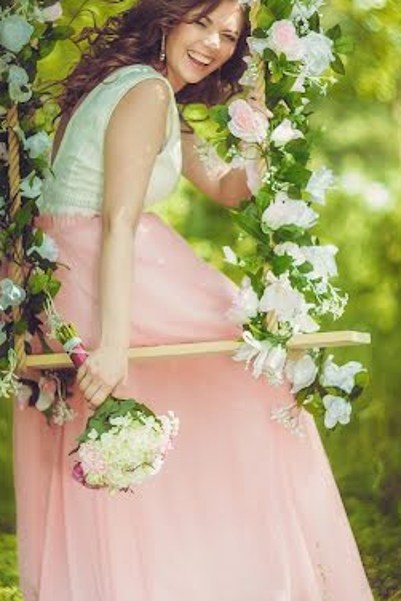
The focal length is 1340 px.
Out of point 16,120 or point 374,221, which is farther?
point 374,221

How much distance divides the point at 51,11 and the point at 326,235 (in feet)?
13.4

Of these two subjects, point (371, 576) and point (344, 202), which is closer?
point (371, 576)

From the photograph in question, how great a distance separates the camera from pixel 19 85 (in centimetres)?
369

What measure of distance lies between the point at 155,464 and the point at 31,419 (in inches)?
27.0

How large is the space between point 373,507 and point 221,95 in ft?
10.3

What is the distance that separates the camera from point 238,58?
418 cm

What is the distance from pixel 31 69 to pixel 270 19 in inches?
27.3

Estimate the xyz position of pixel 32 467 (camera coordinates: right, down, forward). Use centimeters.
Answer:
(-50, 49, 396)

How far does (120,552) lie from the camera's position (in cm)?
370

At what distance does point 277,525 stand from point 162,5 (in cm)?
152

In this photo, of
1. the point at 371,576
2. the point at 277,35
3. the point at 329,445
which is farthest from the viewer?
the point at 329,445

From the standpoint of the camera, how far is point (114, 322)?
3.52 metres

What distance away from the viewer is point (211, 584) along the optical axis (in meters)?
3.73

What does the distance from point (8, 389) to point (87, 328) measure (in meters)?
0.27

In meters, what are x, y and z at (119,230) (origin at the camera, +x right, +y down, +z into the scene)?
(-0.22, -0.18, 3.54)

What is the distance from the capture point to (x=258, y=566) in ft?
12.3

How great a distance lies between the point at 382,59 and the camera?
7.44 metres

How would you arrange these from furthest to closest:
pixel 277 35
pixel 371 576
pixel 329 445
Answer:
1. pixel 329 445
2. pixel 371 576
3. pixel 277 35

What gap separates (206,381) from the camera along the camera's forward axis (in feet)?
12.5

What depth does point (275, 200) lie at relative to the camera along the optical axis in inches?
139

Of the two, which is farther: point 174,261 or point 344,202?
point 344,202

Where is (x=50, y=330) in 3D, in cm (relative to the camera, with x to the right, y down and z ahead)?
(-42, 8, 377)
